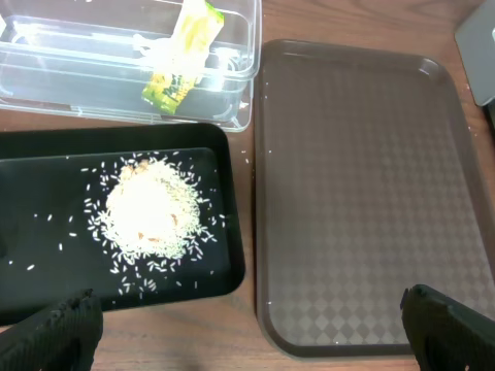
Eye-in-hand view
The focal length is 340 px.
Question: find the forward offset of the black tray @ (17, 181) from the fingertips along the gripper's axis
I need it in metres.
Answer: Roughly 0.25 m

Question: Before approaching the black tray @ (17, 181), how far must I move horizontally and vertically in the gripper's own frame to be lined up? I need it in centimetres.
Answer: 25 cm to the left; 8 cm down

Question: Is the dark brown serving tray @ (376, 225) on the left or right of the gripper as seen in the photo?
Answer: Right

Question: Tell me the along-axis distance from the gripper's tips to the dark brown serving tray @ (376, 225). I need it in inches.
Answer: Roughly 11 in

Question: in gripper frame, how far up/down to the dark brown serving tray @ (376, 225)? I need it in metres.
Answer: 0.14 m down

